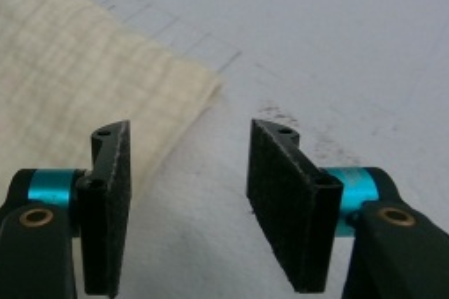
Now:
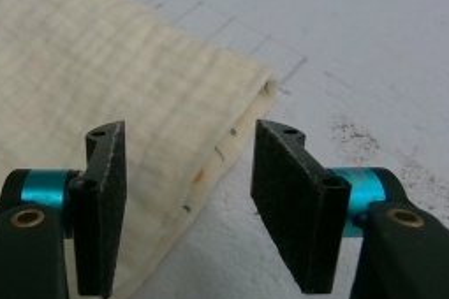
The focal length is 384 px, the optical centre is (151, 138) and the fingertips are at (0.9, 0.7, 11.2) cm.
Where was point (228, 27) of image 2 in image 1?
[172, 25]
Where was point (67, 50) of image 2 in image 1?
[34, 63]
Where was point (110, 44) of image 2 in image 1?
[72, 55]
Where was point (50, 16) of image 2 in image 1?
[17, 34]
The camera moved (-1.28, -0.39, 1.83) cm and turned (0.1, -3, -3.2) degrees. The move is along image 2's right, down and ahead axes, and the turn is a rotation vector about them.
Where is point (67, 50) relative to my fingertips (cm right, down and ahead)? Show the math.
Match in image 1: (34, 63)
Lens distortion: small
Without the rotation = (34, 63) rotated by (-0.1, 3, 3.2) degrees = (60, 59)
Disparity in y = 59 - 50 = 9 px, too small to triangulate
Estimated depth ≈ 16.0 cm
Right of the camera = (x - centre x) * depth / focal length = (67 - 151) * 16.0 / 384 = -3.5 cm
Down from the camera = (y - centre y) * depth / focal length = (50 - 138) * 16.0 / 384 = -3.7 cm
Offset = (right, down, depth) - fingertips = (-3.5, -3.7, 16.0) - (0.9, 0.7, 11.2) = (-4.4, -4.4, 4.8) cm
Would the fingertips close on that exact spot? no
